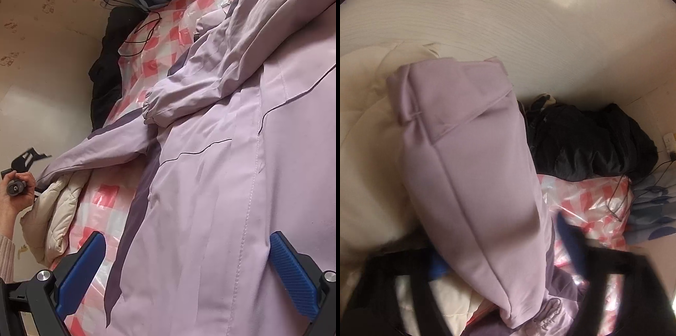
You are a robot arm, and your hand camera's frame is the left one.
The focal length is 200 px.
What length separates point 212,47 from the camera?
30.2 centimetres

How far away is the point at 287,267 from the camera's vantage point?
0.07 metres

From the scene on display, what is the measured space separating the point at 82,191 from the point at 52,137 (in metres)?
0.45

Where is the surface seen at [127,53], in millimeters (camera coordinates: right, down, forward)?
(-166, -447, 693)

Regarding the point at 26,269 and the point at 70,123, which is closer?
the point at 26,269

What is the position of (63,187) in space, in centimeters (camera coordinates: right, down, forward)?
(-27.4, 4.7, 48.1)

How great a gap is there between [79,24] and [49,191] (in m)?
1.10

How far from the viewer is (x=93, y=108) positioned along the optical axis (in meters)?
0.77

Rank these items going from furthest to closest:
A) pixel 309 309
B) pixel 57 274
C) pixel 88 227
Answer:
pixel 88 227, pixel 57 274, pixel 309 309

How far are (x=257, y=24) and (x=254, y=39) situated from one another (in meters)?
0.02

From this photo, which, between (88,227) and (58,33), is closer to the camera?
(88,227)

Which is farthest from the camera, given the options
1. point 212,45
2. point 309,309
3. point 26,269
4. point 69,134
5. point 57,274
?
point 69,134

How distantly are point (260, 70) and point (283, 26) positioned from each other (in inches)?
2.49

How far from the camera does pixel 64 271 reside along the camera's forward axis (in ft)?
0.24

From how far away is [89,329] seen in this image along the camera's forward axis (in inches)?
11.05

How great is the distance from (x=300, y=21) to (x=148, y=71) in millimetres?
572

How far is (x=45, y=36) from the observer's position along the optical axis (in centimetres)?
87.2

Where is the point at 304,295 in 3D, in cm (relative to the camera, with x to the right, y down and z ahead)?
(5.4, 5.2, 5.6)

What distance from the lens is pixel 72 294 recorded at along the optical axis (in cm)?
6.8

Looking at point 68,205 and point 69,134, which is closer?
point 68,205

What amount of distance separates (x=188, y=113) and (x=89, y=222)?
0.32m

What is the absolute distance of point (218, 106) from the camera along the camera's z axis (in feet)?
0.83

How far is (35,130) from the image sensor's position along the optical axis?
2.444ft
